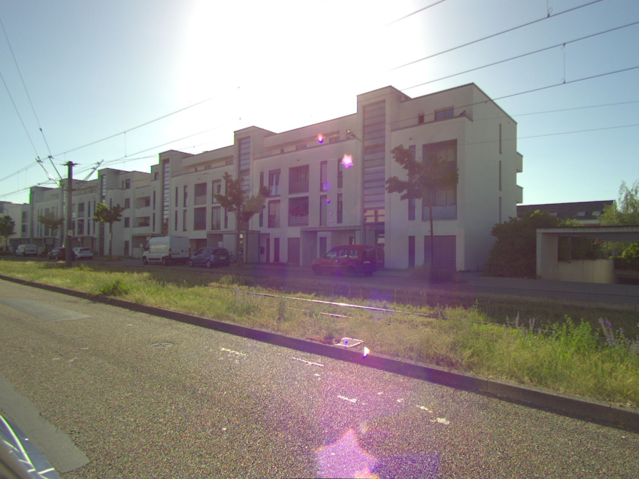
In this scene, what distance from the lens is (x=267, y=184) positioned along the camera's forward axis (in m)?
37.8

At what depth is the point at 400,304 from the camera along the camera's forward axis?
415 inches

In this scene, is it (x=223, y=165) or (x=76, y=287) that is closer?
(x=76, y=287)

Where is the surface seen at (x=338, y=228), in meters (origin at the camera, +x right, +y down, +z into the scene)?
(1.33, -0.76, 27.88)

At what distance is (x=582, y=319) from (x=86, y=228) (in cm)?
7191

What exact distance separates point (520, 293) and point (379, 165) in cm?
1775

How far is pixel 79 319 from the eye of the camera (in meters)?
8.04

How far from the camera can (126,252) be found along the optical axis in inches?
2372

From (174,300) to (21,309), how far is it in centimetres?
377

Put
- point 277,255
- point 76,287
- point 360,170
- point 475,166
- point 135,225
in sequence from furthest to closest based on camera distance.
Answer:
point 135,225
point 277,255
point 360,170
point 475,166
point 76,287

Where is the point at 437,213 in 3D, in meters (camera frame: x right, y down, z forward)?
(7.96, -1.71, 26.53)

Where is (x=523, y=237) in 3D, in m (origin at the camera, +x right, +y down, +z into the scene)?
(11.74, -0.13, 22.61)

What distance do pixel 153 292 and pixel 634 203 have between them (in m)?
57.9

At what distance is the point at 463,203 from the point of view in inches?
997

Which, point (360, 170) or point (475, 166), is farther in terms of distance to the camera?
point (360, 170)

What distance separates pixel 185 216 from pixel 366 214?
2524 centimetres

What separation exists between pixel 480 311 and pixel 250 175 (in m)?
32.7

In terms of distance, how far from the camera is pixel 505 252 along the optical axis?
22478 mm

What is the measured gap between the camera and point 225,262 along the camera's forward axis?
102 ft

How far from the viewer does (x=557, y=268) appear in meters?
21.7

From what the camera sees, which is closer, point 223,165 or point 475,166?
point 475,166

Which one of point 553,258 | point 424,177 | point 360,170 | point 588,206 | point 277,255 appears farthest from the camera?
point 588,206

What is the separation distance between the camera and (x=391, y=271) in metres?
25.2
